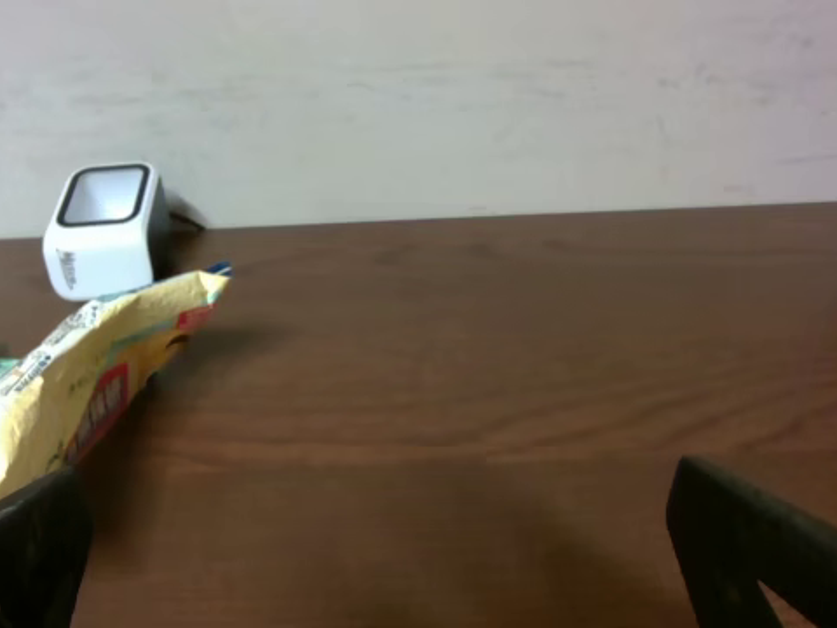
How much distance separates the camera from the yellowish packet at column 32, row 419?
Answer: 242 mm
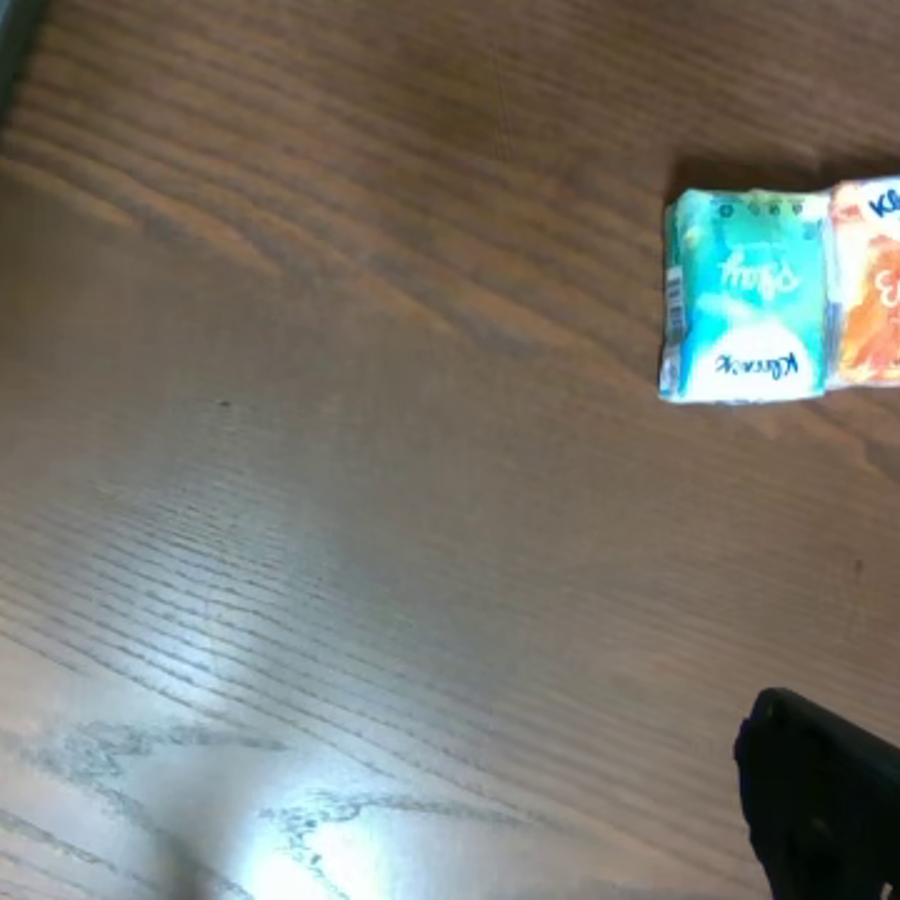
How much distance separates the camera from the teal wipes packet at column 746, row 238?
Answer: 282 mm
